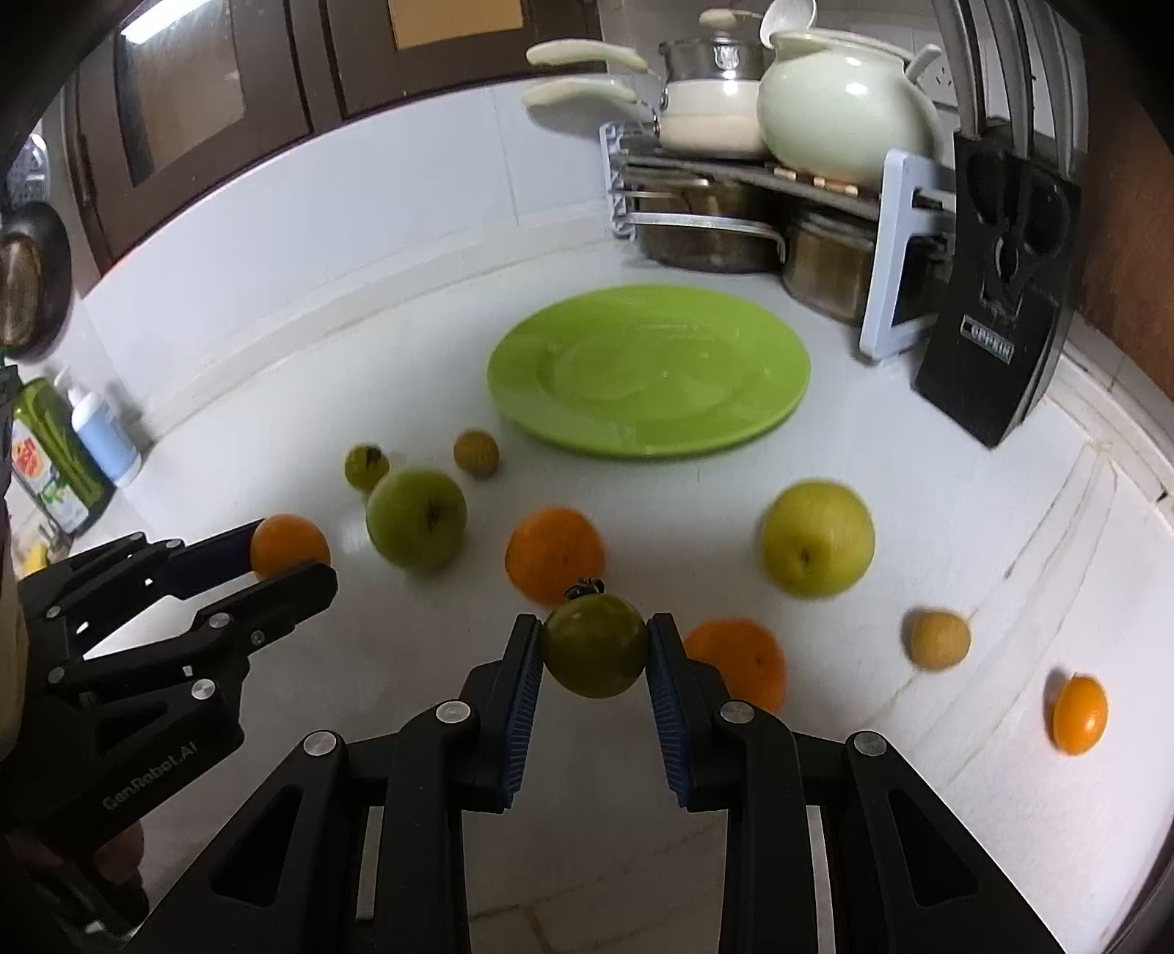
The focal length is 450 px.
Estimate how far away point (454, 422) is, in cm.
29.5
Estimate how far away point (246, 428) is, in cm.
34.9
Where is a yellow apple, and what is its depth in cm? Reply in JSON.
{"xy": [815, 539], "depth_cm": 15.5}
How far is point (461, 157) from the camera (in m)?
0.40
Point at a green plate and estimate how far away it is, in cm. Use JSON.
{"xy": [650, 370], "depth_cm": 30.0}
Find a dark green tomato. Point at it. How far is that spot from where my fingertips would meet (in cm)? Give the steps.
Where the fingertips would meet: pixel (598, 628), depth ≈ 12.9 cm
Dark green tomato: pixel (596, 646), depth ≈ 10.7 cm
Ahead = object depth − fingertip depth = 10.7 − 12.9 = -2.2 cm
Right of the fingertips ≈ 0.0 cm
Down from the fingertips ≈ -0.1 cm
Total distance = √(ahead² + right² + down²) = √((-2.2)² + 0.0² + (-0.1)²) = 2.2 cm
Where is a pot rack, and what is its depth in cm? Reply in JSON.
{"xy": [899, 257], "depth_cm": 21.5}
